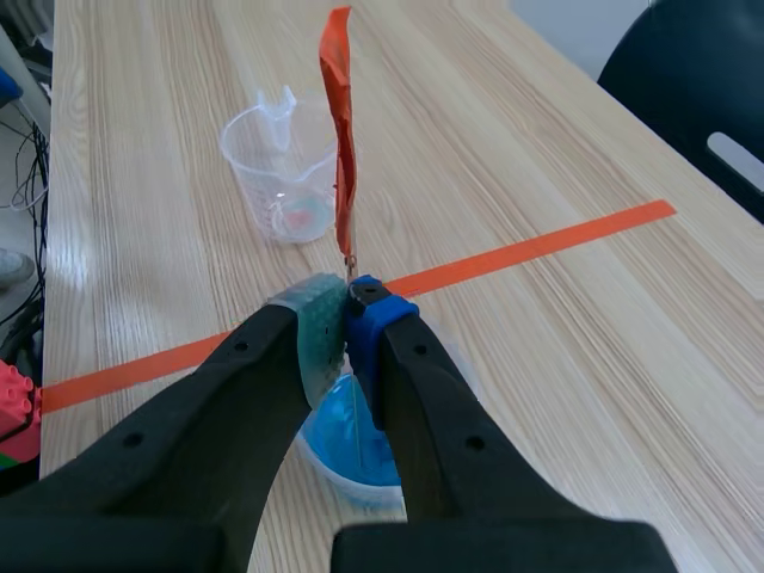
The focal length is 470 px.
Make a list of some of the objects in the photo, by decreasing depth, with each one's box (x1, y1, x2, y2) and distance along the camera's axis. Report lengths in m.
1. black chair: [598, 0, 764, 222], 0.589 m
2. clear plastic cup: [220, 86, 337, 244], 0.406 m
3. orange tape strip: [42, 201, 676, 413], 0.317 m
4. red toy block: [0, 361, 42, 463], 0.295 m
5. clear plastic cup: [295, 320, 482, 507], 0.285 m

